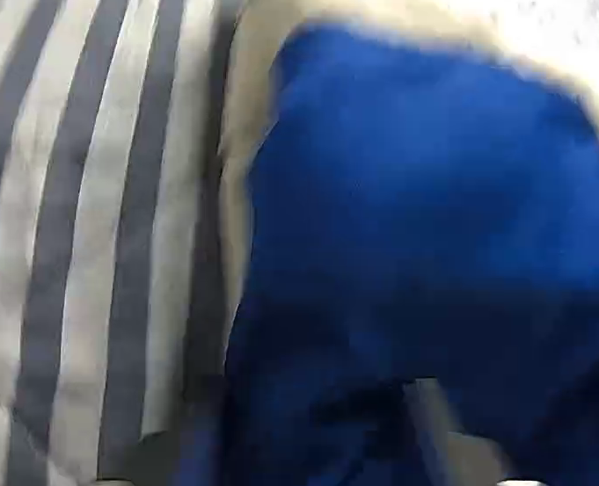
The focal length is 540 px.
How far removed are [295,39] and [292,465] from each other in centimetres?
11.0

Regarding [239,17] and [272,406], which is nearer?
[272,406]

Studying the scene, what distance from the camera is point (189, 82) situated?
0.517 feet

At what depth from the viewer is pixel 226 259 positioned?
0.447 ft

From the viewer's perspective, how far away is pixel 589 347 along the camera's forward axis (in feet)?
0.411

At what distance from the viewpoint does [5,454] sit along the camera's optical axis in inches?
3.67

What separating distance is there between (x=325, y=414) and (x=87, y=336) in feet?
0.181

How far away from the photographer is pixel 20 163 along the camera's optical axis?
12.2cm

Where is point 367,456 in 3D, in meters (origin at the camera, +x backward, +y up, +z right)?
(-0.113, -0.047, 0.015)

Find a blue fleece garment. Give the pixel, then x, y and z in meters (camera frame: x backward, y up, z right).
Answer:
(466,245), at (-0.123, 0.000, 0.039)

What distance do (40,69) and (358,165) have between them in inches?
3.69

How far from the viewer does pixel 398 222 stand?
0.396 feet

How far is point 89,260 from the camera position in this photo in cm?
12.0

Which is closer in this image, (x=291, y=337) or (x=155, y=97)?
(x=291, y=337)

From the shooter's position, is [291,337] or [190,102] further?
[190,102]

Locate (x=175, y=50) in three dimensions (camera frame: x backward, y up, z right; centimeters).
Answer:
(-16.1, 6.1, -3.9)

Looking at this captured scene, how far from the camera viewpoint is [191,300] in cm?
12.8

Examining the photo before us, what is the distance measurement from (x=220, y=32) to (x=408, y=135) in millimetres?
84
